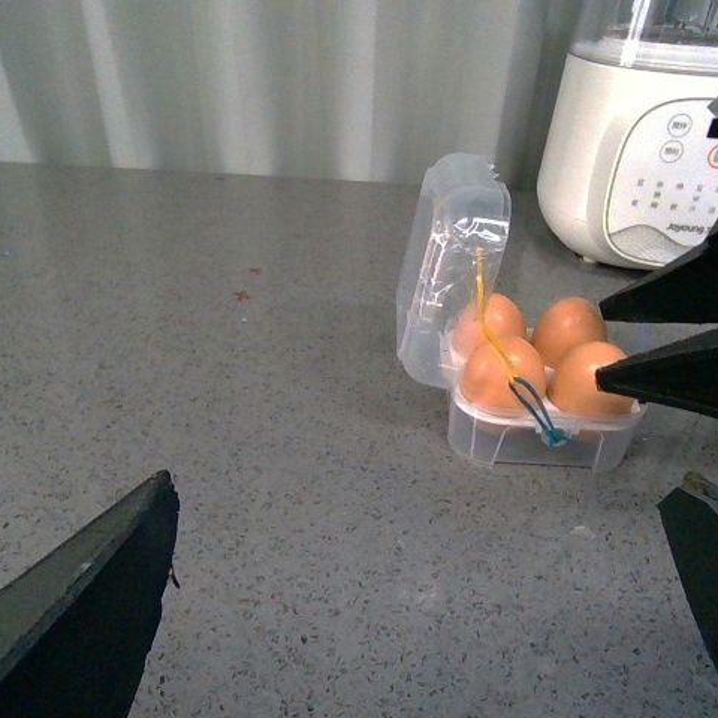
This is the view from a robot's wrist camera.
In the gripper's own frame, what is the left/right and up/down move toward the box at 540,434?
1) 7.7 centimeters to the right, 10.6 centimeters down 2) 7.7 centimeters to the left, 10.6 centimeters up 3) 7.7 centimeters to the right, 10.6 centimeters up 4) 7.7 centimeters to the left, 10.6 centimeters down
1

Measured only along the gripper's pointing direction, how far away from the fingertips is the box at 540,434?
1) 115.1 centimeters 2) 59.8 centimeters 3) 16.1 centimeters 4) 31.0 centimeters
3

